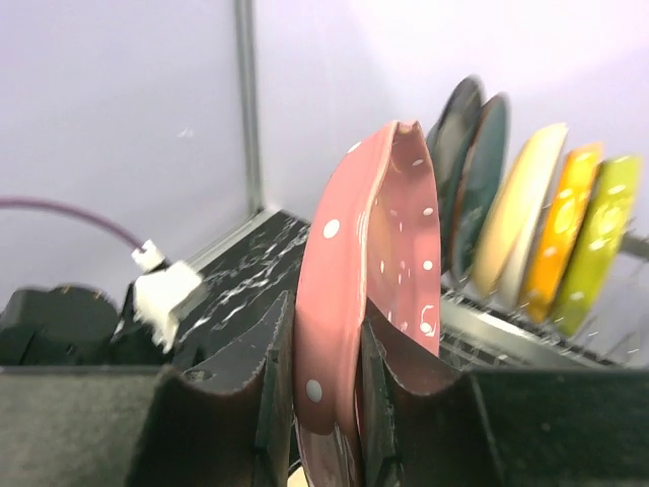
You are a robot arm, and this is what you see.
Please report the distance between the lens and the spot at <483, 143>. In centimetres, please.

The camera is 35.9 cm from the spot at <483, 143>.

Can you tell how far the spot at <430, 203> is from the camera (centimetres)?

Maybe 22.8 cm.

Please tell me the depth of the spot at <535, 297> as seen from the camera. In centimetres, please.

Roughly 36.2 cm.

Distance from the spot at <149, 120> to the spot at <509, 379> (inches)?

That's roughly 32.5 in.

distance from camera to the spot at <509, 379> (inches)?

1.4 in.

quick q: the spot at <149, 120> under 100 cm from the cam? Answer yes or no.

Yes

